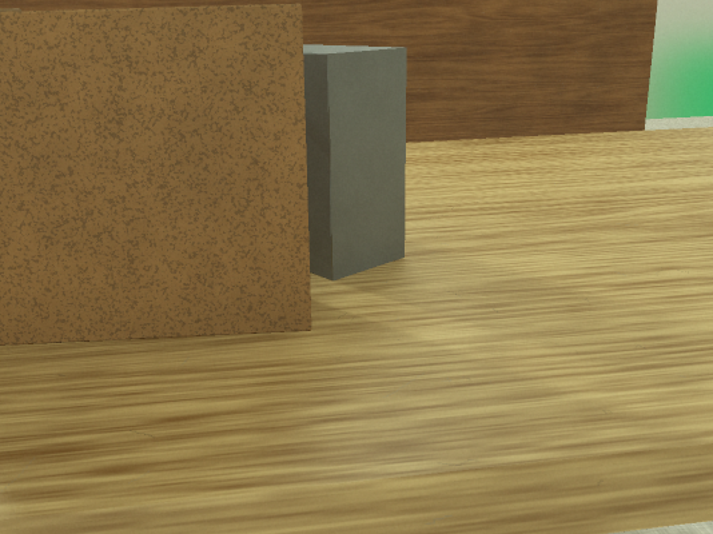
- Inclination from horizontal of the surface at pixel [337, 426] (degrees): 0
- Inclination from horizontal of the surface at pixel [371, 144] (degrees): 90
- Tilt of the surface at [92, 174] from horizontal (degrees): 90
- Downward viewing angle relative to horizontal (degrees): 20
